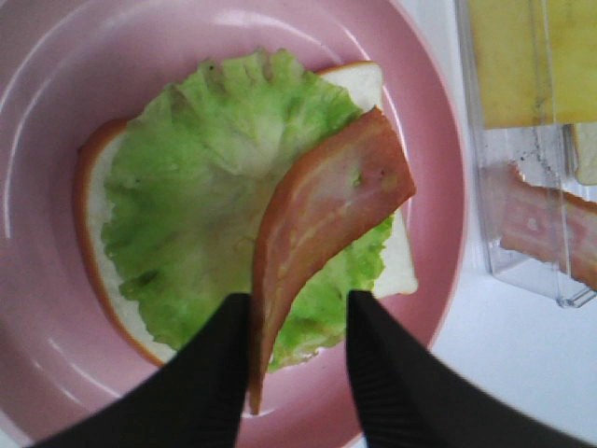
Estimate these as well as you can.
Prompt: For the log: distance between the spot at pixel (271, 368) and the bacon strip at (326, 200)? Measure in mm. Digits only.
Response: 66

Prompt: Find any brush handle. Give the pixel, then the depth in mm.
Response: No brush handle visible.

